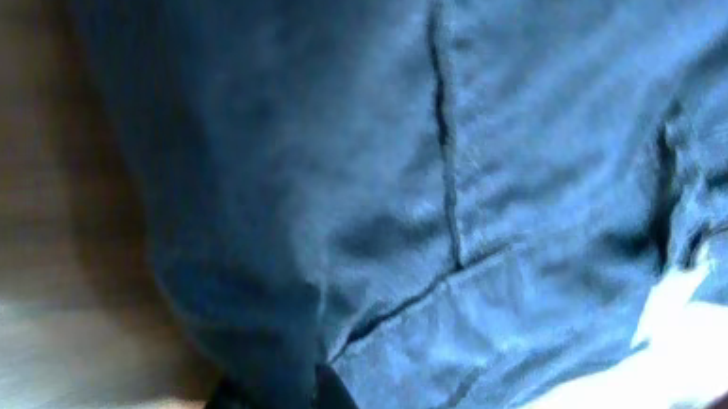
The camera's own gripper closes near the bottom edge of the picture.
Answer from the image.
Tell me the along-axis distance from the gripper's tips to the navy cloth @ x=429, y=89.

30 millimetres

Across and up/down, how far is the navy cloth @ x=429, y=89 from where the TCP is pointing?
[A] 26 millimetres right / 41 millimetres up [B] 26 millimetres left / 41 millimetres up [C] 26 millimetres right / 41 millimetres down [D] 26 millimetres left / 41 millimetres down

A

